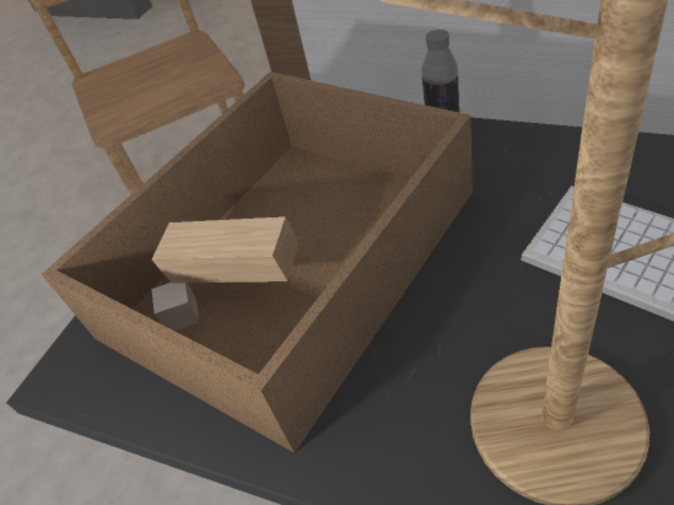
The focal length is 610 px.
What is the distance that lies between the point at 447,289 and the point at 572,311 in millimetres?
276

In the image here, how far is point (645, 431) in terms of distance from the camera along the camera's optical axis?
522 mm

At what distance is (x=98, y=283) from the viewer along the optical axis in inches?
27.41

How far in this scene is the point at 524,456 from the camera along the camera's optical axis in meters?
0.528

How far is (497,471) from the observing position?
0.525 metres

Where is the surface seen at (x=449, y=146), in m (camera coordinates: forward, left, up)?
(0.675, -0.126, 0.118)

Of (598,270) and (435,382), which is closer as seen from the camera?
(598,270)

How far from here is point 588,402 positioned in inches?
21.66

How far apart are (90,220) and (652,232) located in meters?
1.923

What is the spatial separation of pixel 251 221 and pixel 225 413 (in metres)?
0.205

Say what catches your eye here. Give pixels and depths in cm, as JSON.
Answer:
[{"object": "bottle", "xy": [440, 73], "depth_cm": 79.9}, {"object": "cube", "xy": [174, 306], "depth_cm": 68.7}, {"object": "block", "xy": [227, 251], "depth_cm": 65.2}]

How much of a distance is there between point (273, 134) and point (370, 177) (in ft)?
0.510

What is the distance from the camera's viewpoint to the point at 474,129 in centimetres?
87.0

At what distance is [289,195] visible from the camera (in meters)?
0.840

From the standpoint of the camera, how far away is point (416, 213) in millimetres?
654

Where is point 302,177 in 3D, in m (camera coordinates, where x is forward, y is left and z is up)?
(0.862, 0.048, 0.106)
